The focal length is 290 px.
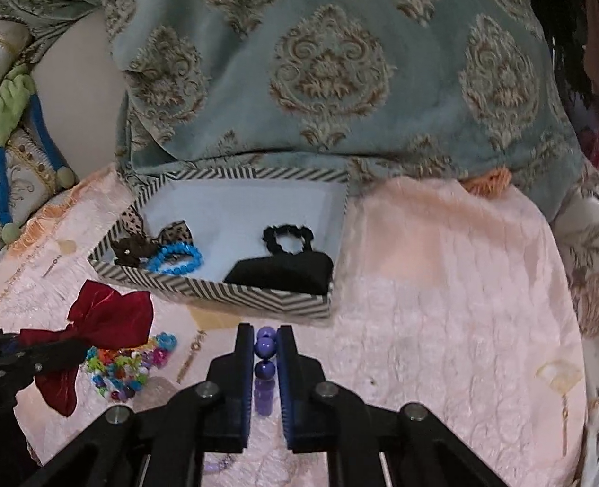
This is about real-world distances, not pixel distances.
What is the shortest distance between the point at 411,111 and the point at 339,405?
444mm

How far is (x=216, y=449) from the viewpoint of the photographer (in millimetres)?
64

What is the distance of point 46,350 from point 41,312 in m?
0.255

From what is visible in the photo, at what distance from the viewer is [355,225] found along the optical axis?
0.374m

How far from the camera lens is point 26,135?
0.590 meters

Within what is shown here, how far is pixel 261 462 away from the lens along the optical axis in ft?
0.549

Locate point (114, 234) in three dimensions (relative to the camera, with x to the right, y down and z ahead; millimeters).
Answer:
(-274, -16, 369)

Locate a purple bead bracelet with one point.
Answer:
[265,348]

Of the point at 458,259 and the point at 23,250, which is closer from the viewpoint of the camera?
the point at 458,259

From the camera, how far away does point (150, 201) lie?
1.444ft

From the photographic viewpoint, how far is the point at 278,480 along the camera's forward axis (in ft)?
0.508

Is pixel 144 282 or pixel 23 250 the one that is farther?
pixel 23 250

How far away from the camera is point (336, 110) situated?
16.92 inches

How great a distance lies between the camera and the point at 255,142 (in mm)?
468

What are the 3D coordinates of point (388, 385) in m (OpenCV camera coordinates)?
(0.077, 0.115, 0.212)

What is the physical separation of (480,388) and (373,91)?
1.366ft

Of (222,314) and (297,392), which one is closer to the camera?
(297,392)

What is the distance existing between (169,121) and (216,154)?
0.393ft
